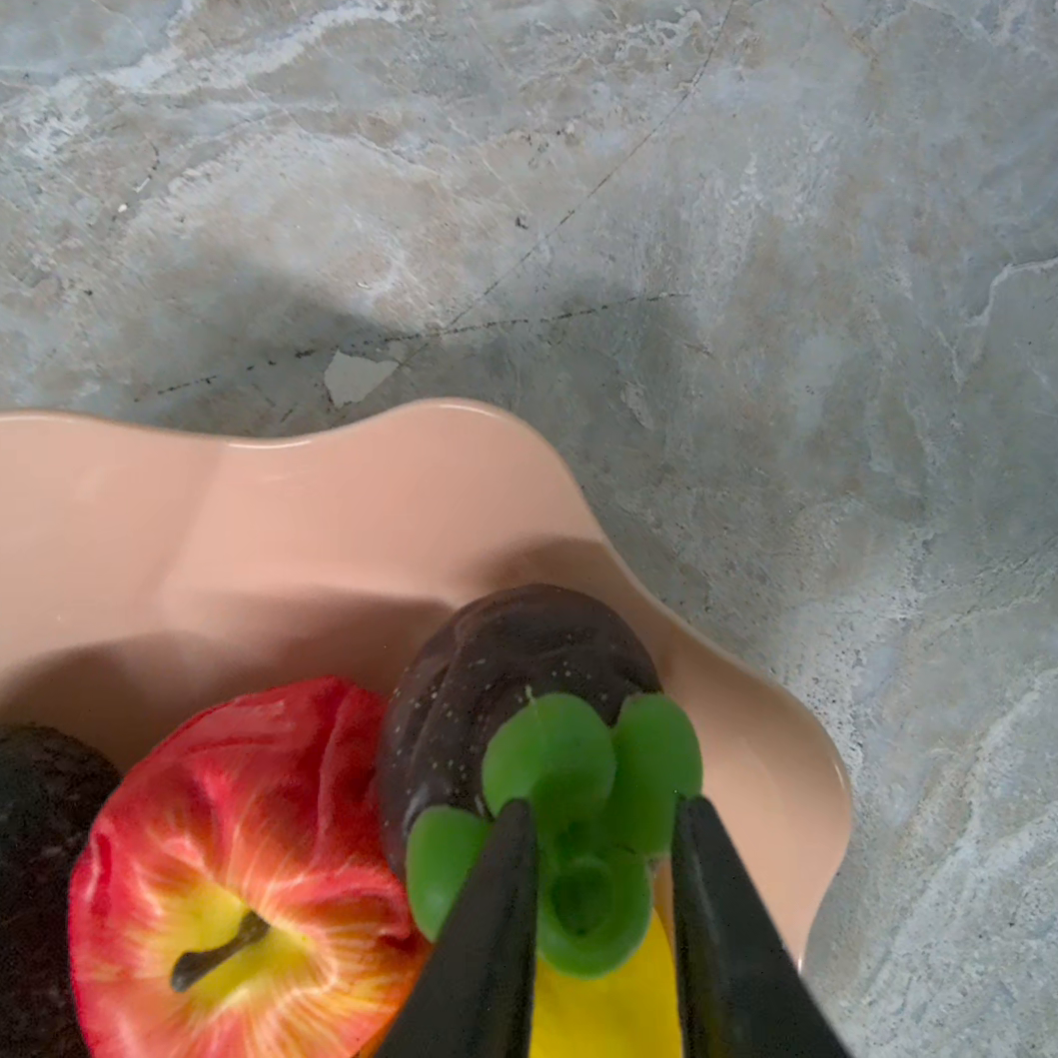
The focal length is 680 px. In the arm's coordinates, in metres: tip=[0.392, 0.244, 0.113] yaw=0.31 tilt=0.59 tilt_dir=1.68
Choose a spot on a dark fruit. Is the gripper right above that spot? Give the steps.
Dark fruit: pixel (510, 657)
Going straight down, the gripper lands at: (588, 809)
Offset right in the picture ≈ -0.012 m
Offset up in the picture ≈ 0.019 m
Picture right, in the arm's axes = (cos(yaw), sin(yaw)) = (cos(0.31), sin(0.31)) = (0.952, 0.305)
Picture up, in the arm's axes = (-sin(yaw), cos(yaw)) = (-0.305, 0.952)
Move = offset right * picture right + offset up * picture up = -0.012 * (0.952, 0.305) + 0.019 * (-0.305, 0.952) = (-0.017, 0.014) m
Goal = tip + move = (0.392, 0.244) + (-0.017, 0.014) = (0.375, 0.258) m
Distance to move = sqrt((-0.017)^2 + 0.014^2) = 0.022 m
Lined up (within 0.02 m)? 0.022 >= 0.02, so no
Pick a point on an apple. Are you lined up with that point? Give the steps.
Apple: pixel (238, 847)
Going straight down, the gripper lands at: (588, 809)
Offset right in the picture ≈ -0.060 m
Offset up in the picture ≈ -0.012 m
Picture right, in the arm's axes = (cos(yaw), sin(yaw)) = (cos(0.31), sin(0.31)) = (0.952, 0.305)
Picture up, in the arm's axes = (-sin(yaw), cos(yaw)) = (-0.305, 0.952)
Move = offset right * picture right + offset up * picture up = -0.060 * (0.952, 0.305) + (-0.012) * (-0.305, 0.952) = (-0.053, -0.030) m
Goal = tip + move = (0.392, 0.244) + (-0.053, -0.030) = (0.339, 0.214) m
Distance to move = sqrt((-0.053)^2 + (-0.030)^2) = 0.061 m
Lined up (within 0.02 m)? 0.061 >= 0.02, so no
